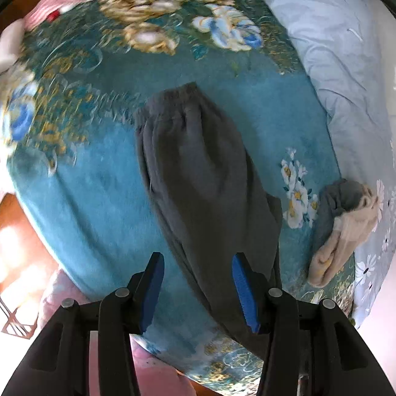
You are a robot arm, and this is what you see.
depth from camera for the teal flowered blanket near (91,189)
26 centimeters
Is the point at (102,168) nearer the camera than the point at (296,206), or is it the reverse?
The point at (102,168)
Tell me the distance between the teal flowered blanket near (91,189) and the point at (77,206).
4 centimeters
